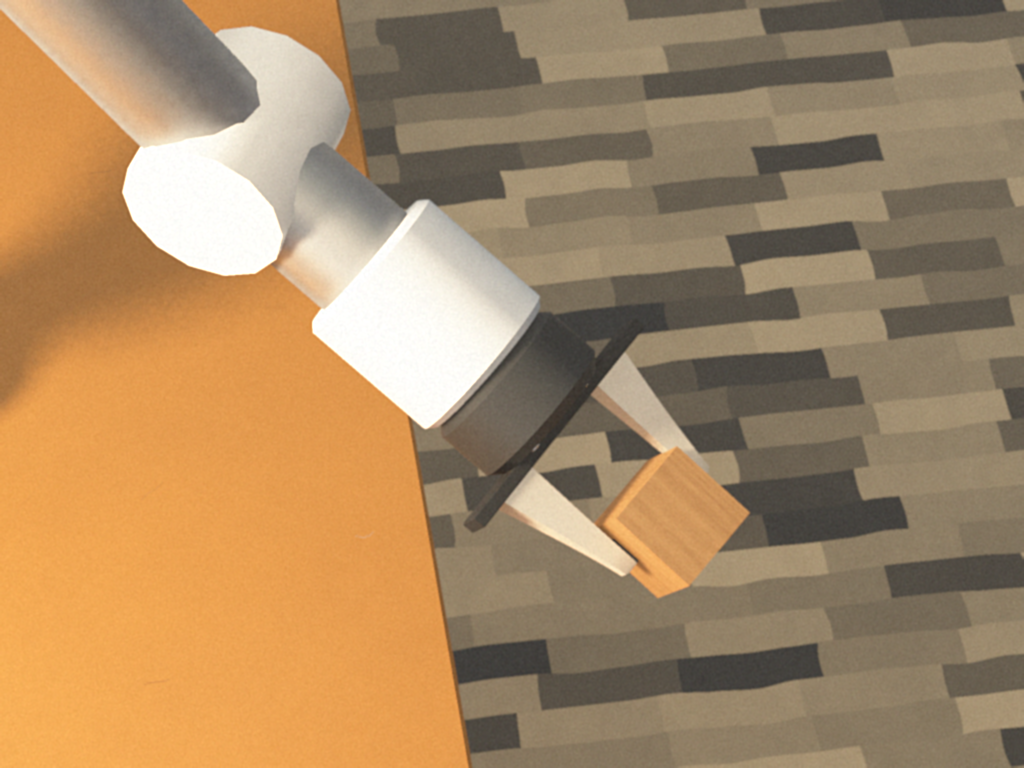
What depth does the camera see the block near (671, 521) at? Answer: Approximately 159 cm.
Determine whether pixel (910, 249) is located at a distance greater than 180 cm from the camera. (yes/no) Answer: Yes.
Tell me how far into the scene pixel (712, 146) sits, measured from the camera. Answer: Approximately 294 cm.
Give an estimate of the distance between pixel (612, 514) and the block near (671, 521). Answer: Approximately 3 cm.
